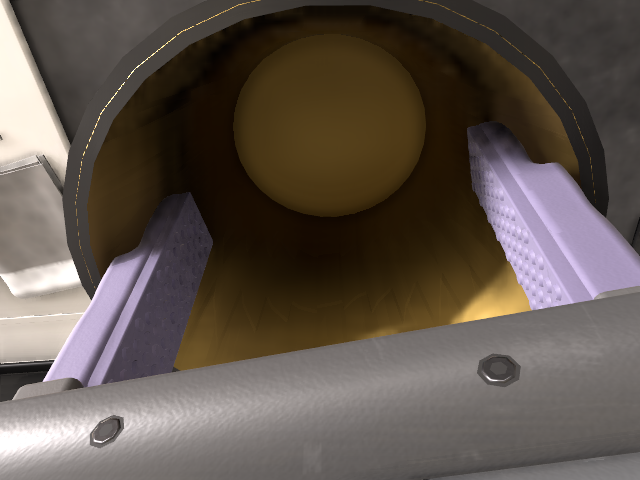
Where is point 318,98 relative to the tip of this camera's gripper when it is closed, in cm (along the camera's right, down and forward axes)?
(-0.4, -3.7, 3.2)

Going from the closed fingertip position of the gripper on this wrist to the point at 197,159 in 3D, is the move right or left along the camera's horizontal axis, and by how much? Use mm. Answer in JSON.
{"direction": "left", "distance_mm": 45}

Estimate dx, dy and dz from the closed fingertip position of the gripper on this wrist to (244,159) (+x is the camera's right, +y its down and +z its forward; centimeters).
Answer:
(-3.3, -1.6, 4.6)

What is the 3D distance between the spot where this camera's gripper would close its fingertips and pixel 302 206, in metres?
0.06

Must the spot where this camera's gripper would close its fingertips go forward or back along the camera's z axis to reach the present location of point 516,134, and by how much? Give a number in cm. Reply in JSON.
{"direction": "back", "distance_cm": 2.1}

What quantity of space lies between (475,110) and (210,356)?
0.363 ft

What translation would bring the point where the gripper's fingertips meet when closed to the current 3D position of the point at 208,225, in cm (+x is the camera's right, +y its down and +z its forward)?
(-4.2, 1.1, 2.3)

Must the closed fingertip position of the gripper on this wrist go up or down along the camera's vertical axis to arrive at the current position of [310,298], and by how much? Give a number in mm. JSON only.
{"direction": "down", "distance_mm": 38}

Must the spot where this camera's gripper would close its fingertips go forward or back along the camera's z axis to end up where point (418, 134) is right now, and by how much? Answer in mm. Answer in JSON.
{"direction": "forward", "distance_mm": 40}

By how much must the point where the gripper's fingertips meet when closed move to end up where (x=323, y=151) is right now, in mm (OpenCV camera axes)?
(-2, -19, 44)

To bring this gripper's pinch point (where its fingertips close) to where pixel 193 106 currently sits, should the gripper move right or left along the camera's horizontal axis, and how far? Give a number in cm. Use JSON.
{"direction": "left", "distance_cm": 4.1}

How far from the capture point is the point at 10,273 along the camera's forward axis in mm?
430

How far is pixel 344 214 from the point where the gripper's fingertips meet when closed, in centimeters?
6.2

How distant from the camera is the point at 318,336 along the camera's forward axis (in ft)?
0.58

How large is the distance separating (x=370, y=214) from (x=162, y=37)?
128 millimetres

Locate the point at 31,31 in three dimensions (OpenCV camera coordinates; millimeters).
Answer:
(-191, -138, 329)

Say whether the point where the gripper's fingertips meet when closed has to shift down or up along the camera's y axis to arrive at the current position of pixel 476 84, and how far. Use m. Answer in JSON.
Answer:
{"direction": "up", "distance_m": 0.025}

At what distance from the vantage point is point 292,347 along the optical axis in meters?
0.17

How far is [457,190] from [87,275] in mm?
120

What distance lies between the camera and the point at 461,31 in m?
0.09
